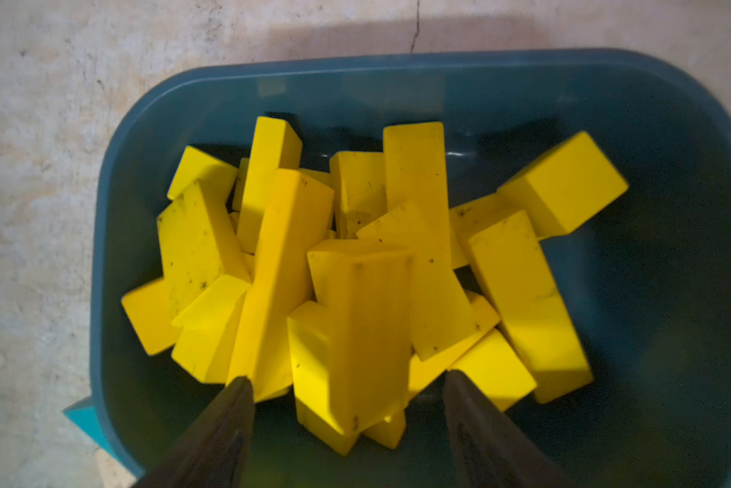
[request] What does the arm have to do, in the gripper's frame, to bring its fingertips to the blue bin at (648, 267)?
[reply] Right 0.131 m, up 0.023 m, forward 0.042 m.
